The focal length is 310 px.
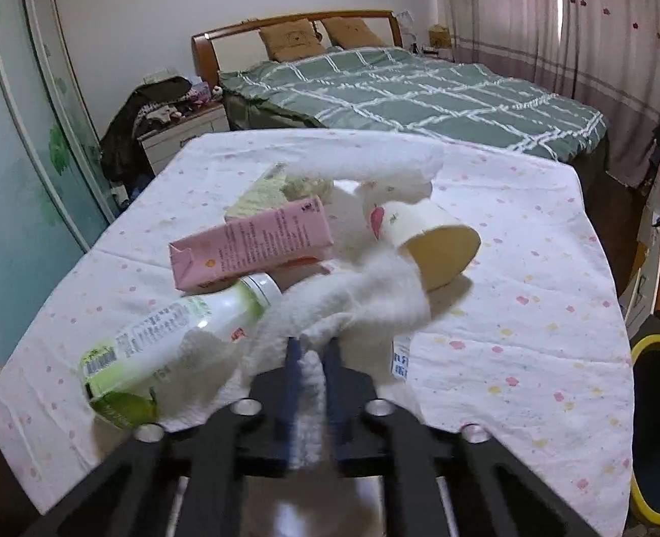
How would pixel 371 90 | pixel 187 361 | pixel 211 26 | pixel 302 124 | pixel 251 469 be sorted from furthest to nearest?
pixel 211 26
pixel 371 90
pixel 302 124
pixel 187 361
pixel 251 469

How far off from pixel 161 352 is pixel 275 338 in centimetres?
9.0

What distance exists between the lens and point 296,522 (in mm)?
131

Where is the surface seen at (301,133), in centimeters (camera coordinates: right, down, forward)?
(-4.1, -20.6, 44.4)

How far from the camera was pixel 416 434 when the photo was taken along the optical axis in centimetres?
7.0

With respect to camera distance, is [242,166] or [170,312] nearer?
[170,312]

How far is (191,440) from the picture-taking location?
0.062 meters

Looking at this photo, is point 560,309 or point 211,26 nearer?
point 560,309

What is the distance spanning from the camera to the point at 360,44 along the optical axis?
83.24 inches

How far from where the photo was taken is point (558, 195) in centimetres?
30.1

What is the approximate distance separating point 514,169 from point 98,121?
2444mm

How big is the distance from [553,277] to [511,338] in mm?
91

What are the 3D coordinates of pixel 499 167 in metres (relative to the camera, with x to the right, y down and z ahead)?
(0.222, -0.129, 0.346)

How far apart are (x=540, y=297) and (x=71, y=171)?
1671 mm

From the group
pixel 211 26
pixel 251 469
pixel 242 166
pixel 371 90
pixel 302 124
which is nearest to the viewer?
pixel 251 469

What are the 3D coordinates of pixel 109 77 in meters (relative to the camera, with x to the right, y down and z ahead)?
(-1.514, -1.351, 1.452)

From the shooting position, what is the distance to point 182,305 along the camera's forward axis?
18.8 centimetres

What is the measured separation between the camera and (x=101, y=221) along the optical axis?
51.22 inches

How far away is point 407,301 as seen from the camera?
0.130 metres

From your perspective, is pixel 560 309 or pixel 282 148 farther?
pixel 282 148

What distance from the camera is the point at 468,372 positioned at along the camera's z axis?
0.188 meters

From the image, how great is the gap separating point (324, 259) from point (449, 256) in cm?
10.0

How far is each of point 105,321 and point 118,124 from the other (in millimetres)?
2026
